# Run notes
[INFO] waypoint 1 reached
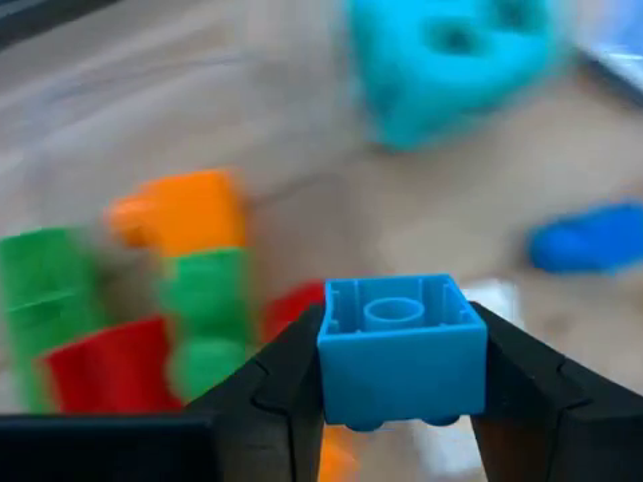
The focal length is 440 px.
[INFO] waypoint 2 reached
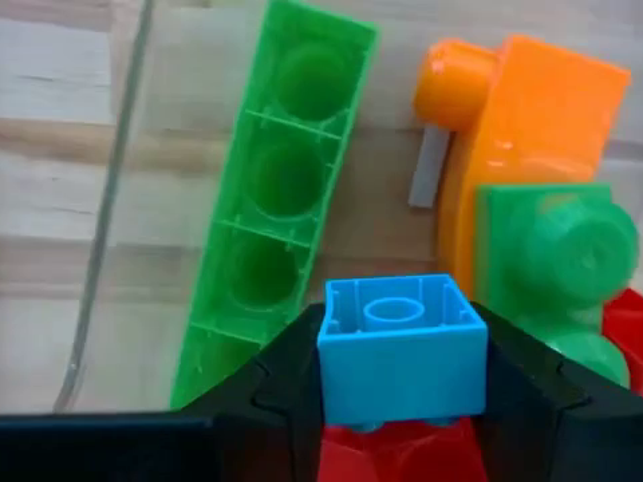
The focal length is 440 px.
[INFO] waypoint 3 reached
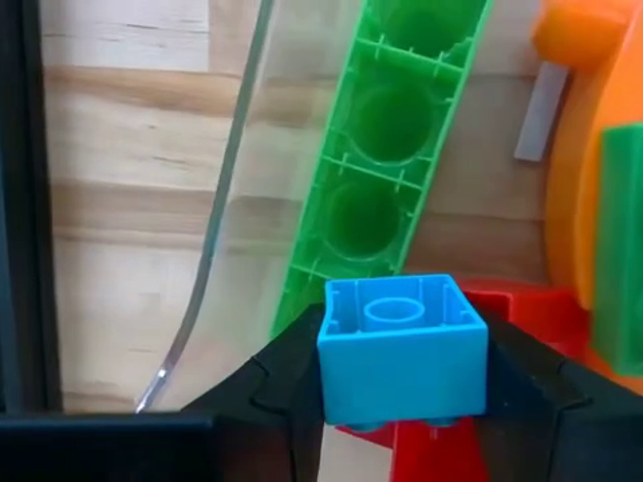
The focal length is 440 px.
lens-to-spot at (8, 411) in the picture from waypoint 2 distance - 0.189m
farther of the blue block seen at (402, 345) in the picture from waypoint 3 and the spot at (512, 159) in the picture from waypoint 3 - The spot at (512, 159) in the picture from waypoint 3
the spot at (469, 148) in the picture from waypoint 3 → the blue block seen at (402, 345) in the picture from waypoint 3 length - 0.097m
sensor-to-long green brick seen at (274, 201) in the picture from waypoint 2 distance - 0.131m
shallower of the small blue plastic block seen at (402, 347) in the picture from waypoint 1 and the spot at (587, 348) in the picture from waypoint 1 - The small blue plastic block seen at (402, 347) in the picture from waypoint 1
